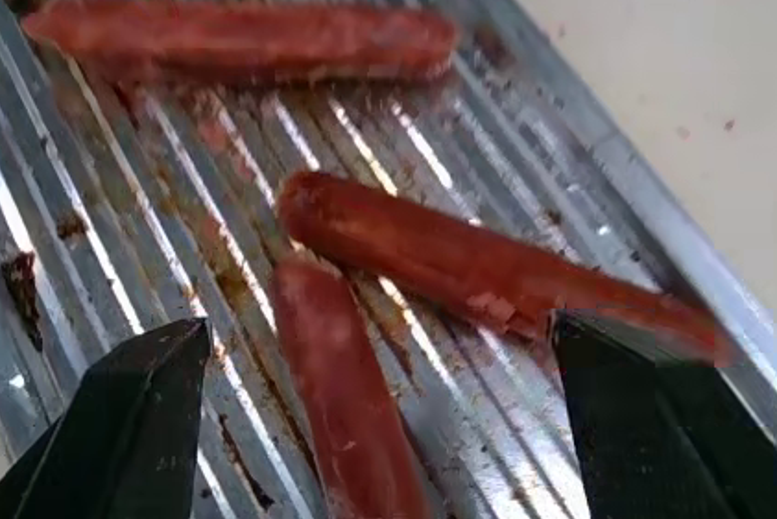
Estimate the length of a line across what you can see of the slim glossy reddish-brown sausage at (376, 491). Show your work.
Real span ≈ 1.7 cm
Endpoints: (328, 504), (418, 480)
Span in pixels = √((418 − 328)² + (504 − 480)²) = 93 px
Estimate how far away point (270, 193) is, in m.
0.16
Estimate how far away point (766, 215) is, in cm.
16.8
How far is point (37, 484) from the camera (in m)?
0.07
